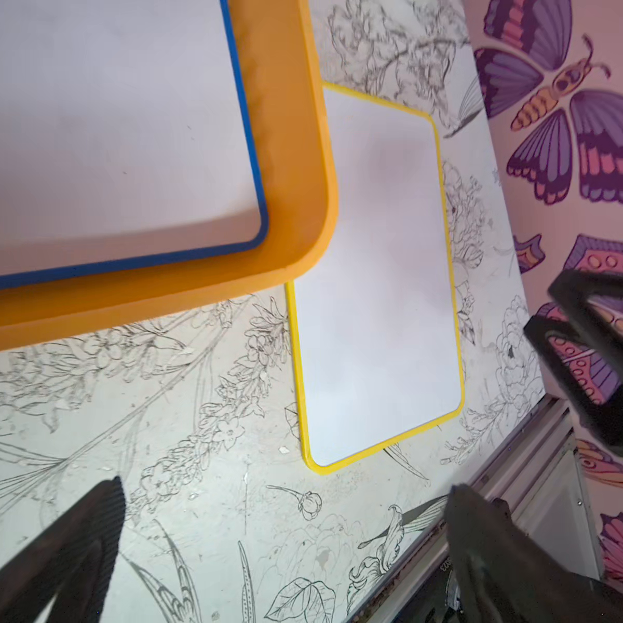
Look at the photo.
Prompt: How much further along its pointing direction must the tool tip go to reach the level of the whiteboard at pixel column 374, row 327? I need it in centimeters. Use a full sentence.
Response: Along the gripper's pointing direction, the whiteboard at pixel column 374, row 327 lies ahead of the fingertips by 21.2 cm.

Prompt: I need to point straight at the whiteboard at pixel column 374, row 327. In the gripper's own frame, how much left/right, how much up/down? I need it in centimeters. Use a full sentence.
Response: To line the gripper up with the whiteboard at pixel column 374, row 327 in its own frame, it should move 7.9 cm to the right and 7.2 cm down.

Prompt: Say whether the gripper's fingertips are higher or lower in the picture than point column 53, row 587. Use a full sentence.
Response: The gripper's fingertips are higher in the picture.

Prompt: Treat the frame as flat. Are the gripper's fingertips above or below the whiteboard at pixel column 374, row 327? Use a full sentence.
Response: In the frame, the gripper's fingertips are below the whiteboard at pixel column 374, row 327.

